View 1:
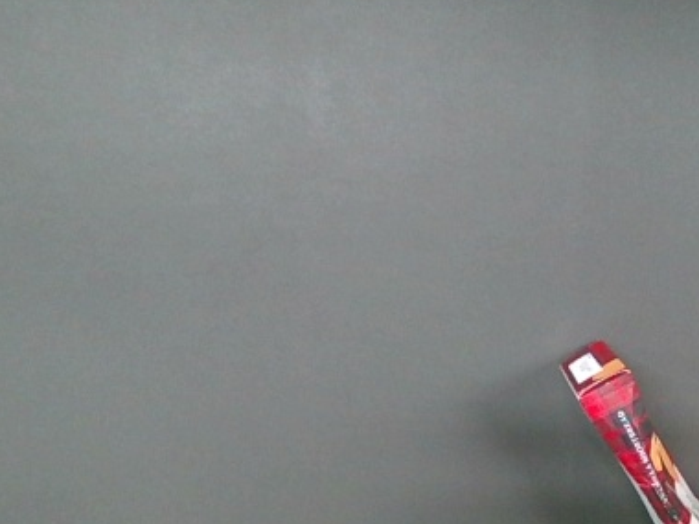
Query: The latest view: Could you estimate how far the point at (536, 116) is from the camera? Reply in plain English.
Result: Around 56.0 cm.
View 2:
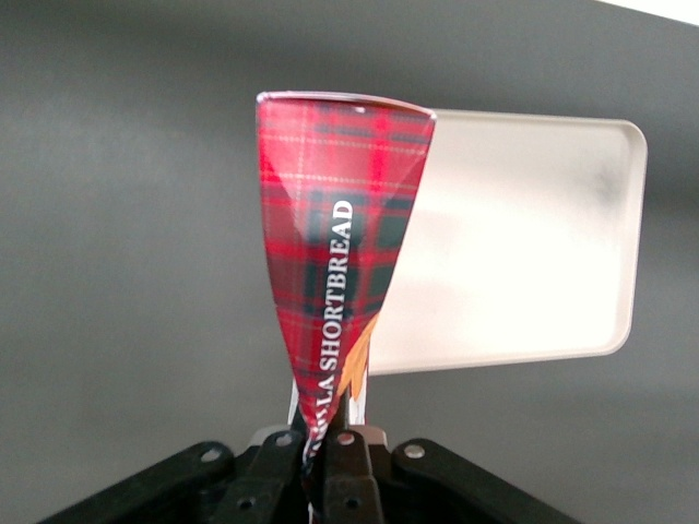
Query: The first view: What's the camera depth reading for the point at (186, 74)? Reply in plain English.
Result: Approximately 59.4 cm.
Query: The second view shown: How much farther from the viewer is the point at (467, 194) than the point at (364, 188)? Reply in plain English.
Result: By about 34.2 cm.
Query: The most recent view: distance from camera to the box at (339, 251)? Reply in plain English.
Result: 10.2 cm.
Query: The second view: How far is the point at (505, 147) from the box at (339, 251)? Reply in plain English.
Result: 39.8 cm or so.
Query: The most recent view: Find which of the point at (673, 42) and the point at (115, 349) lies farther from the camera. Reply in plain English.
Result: The point at (673, 42) is farther.
